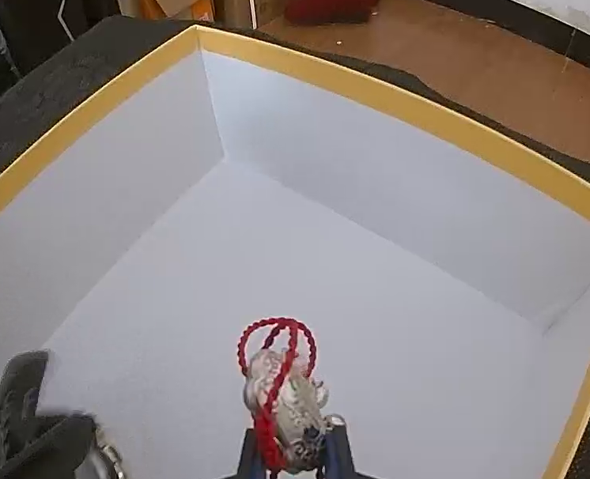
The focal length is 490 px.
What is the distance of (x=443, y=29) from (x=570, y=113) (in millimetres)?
440

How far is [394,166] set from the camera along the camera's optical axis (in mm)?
233

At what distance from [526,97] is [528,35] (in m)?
0.326

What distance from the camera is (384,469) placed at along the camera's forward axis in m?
0.205

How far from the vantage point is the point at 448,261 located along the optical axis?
256 mm

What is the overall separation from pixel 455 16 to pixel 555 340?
4.572 ft

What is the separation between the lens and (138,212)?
27.6cm

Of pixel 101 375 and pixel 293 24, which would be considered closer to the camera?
pixel 101 375

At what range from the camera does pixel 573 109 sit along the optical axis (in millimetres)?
1084

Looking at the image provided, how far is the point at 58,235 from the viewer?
9.01 inches

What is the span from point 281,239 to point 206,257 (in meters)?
0.045

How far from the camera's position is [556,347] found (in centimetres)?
20.0

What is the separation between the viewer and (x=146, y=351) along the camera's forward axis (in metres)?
0.245

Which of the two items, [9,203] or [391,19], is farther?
[391,19]

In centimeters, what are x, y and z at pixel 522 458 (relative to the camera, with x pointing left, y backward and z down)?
(-8.6, -15.4, 7.9)

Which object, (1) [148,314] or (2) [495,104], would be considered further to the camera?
(2) [495,104]

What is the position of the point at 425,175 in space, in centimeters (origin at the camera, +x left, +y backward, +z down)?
(-6.1, -22.4, -3.1)

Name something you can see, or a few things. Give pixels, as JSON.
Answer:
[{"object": "red cord bracelet", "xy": [279, 378]}]
